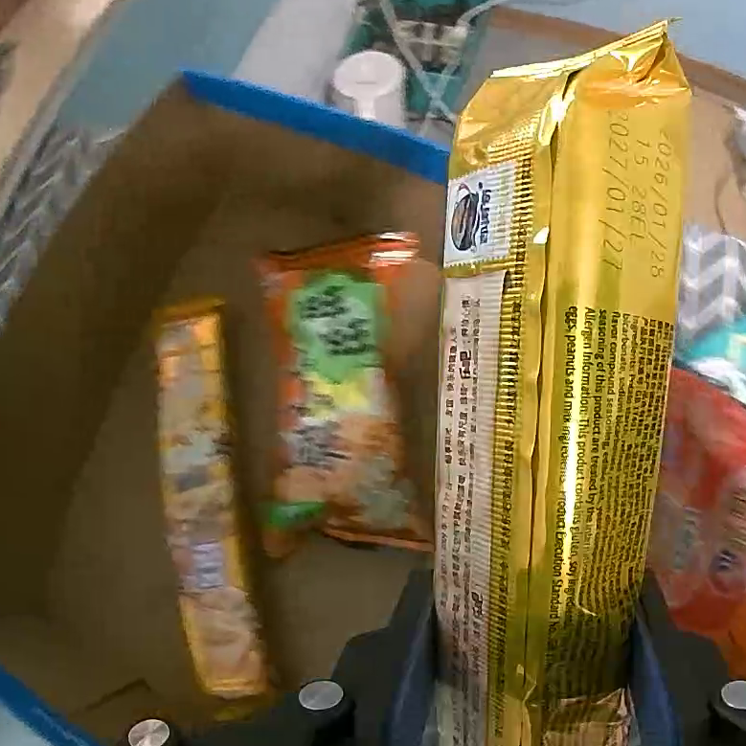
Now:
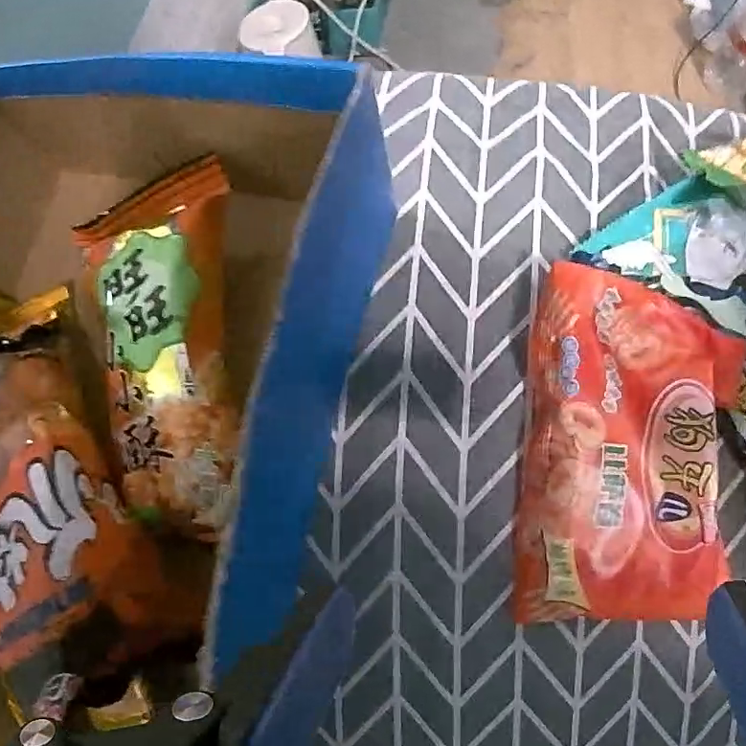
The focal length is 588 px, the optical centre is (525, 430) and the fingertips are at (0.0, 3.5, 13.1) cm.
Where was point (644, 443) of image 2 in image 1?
[711, 510]
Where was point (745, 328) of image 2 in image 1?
out of view
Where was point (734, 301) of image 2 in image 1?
out of view
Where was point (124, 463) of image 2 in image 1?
[288, 459]
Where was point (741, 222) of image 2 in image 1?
out of view
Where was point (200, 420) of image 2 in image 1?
[382, 434]
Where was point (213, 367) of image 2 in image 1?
[393, 393]
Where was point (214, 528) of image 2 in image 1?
[368, 528]
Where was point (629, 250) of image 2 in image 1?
[712, 364]
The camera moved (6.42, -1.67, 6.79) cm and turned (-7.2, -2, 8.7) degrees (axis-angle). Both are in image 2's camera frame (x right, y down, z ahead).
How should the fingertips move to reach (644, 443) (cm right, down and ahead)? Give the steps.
Match in image 1: (711, 510)
Lens distortion: too large to triangulate
Estimated depth ≈ 23.2 cm
Right of the camera = (x - centre x) · depth / focal length = (644 - 525) · 23.2 / 588 = 4.7 cm
Down from the camera = (y - centre y) · depth / focal length = (443 - 430) · 23.2 / 588 = 0.5 cm
From the fingertips = (right, down, depth) - fingertips = (4.7, 0.5, 23.2) - (0.0, 3.5, 13.1) = (4.7, -3.0, 10.1) cm
Is that point where the fingertips would close? no
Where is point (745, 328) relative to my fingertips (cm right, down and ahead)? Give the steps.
Match in image 1: out of view, so can't triangulate
Estimated depth ≈ 24.6 cm
Right of the camera ≈ 9.8 cm
Down from the camera ≈ -4.5 cm
From the fingertips = (right, down, depth) - fingertips = (9.8, -4.5, 24.6) - (0.0, 3.5, 13.1) = (9.8, -8.0, 11.5) cm
Is that point where the fingertips would close? no
